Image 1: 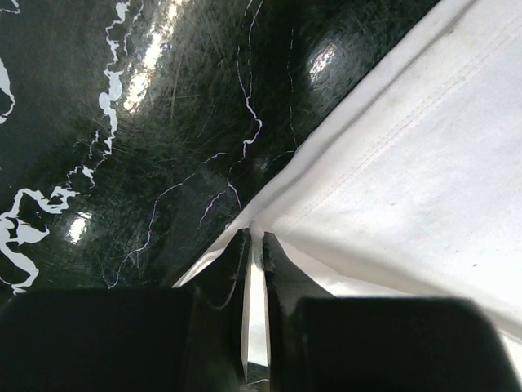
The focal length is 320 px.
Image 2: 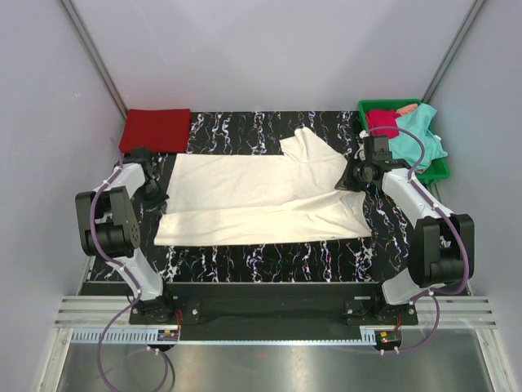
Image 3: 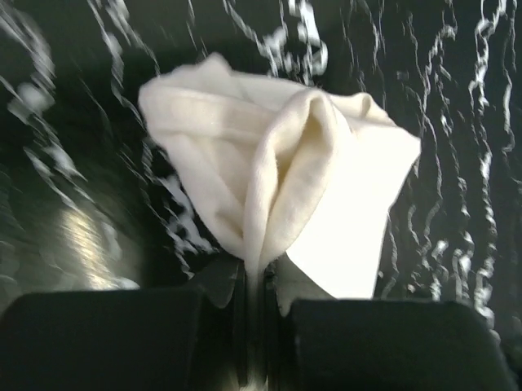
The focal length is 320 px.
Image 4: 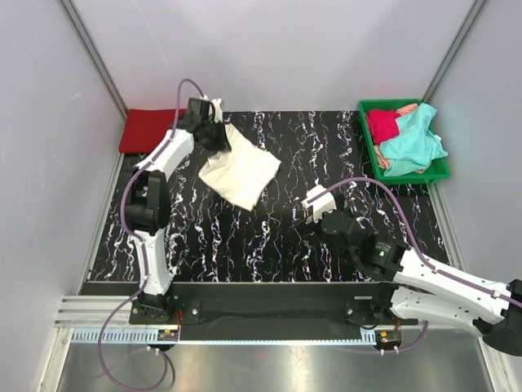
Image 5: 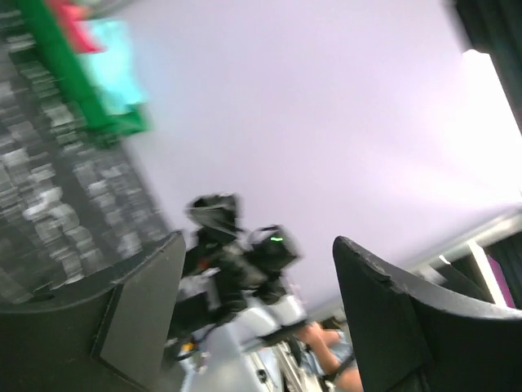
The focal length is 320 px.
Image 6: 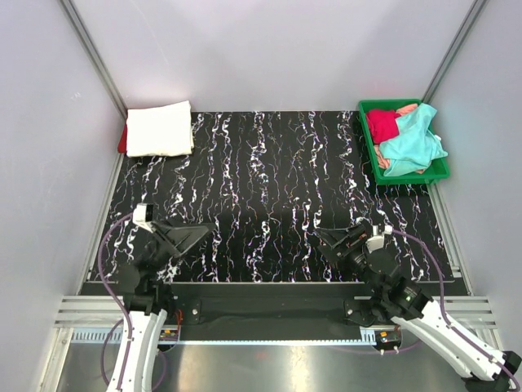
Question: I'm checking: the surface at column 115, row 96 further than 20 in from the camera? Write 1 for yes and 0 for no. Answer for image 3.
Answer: 0

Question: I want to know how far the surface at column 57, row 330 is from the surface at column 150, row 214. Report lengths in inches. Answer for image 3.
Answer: Roughly 7.9 in

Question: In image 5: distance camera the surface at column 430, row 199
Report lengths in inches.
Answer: Roughly 34.2 in

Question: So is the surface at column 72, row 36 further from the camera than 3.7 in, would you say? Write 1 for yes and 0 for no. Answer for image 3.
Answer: 1

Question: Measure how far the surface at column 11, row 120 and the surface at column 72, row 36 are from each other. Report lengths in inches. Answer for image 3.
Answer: Roughly 2.4 in

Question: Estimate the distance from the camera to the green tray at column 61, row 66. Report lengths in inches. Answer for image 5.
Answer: Roughly 24.3 in

